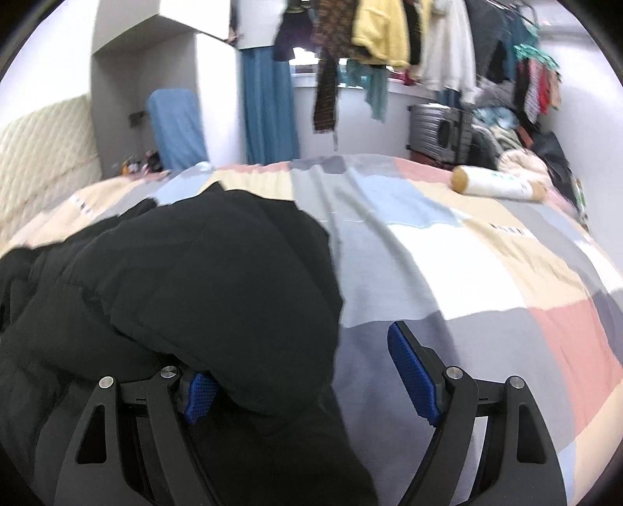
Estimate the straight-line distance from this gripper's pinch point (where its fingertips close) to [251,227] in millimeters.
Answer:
64

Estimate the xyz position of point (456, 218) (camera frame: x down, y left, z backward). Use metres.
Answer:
(-0.073, -0.262, -0.362)

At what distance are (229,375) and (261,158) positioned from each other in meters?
1.96

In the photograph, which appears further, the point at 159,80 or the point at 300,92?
the point at 300,92

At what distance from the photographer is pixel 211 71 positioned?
3.179 feet

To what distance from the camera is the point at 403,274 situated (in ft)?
0.82

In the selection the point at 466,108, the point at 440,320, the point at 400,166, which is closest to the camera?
the point at 440,320

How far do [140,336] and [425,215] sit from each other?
16.14 inches

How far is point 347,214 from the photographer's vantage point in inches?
14.52

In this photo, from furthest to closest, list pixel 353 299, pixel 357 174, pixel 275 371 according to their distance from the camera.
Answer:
pixel 357 174, pixel 353 299, pixel 275 371

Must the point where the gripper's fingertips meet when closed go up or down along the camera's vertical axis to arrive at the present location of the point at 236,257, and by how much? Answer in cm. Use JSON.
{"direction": "up", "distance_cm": 3.7}

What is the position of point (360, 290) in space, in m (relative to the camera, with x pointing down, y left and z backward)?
(0.033, -0.053, -0.242)

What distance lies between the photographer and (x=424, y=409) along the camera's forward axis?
0.07 m

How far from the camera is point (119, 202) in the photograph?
1.662ft

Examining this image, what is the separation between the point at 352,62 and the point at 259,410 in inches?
63.01

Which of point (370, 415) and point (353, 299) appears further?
point (353, 299)

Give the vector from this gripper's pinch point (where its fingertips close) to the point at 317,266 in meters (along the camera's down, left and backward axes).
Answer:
(-0.032, -0.004, -0.013)

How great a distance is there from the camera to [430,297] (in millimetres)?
216

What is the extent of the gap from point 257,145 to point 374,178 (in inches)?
60.03

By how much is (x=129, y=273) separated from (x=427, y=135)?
1871mm

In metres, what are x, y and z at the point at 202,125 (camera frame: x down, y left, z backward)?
(-0.692, 0.549, -1.007)

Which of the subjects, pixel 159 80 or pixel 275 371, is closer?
pixel 275 371

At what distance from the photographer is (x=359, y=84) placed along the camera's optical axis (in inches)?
50.65

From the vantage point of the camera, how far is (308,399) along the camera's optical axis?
101mm

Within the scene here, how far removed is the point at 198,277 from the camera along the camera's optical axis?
0.10 metres

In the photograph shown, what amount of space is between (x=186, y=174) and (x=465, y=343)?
2.553 feet

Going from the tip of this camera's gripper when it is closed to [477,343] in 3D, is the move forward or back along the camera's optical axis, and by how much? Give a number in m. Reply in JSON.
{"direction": "forward", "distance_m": 0.039}
